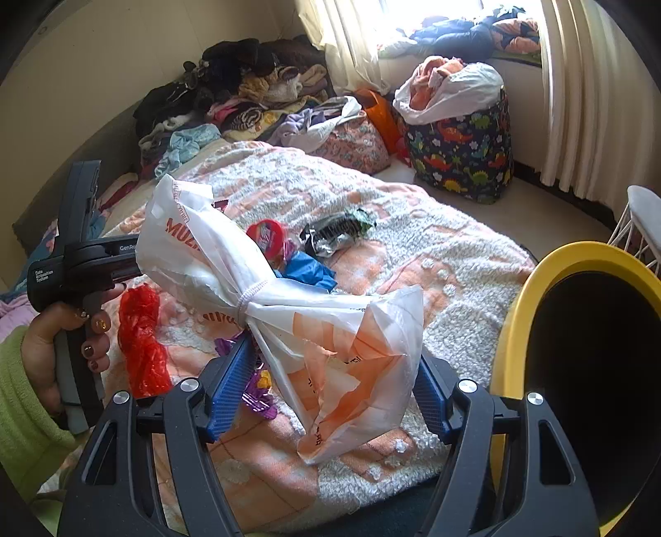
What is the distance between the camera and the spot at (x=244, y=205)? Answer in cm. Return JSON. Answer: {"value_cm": 35.8}
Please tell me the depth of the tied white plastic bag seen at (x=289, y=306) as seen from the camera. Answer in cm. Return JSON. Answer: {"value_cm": 10.4}
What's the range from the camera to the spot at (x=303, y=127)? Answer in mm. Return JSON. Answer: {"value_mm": 1158}
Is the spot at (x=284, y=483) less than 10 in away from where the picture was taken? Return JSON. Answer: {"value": true}
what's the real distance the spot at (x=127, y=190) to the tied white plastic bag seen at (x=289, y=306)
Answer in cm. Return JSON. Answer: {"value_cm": 192.0}
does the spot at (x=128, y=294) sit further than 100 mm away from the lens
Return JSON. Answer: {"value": true}
